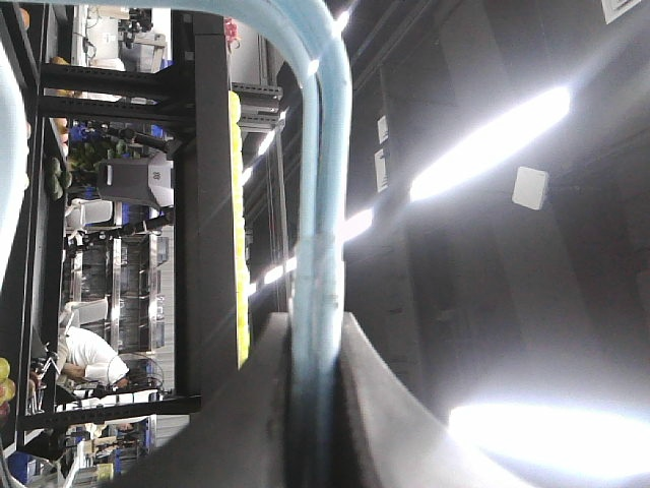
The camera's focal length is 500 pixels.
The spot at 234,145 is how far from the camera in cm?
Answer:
155.5
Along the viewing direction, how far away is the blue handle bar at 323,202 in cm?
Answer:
10.3
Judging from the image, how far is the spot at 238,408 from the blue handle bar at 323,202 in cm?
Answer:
4.4
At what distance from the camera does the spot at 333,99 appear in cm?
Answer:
10.4
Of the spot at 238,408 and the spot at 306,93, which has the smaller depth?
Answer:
spot at 238,408
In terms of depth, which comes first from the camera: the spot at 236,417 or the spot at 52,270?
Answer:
spot at 236,417
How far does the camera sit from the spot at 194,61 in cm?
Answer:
155.4
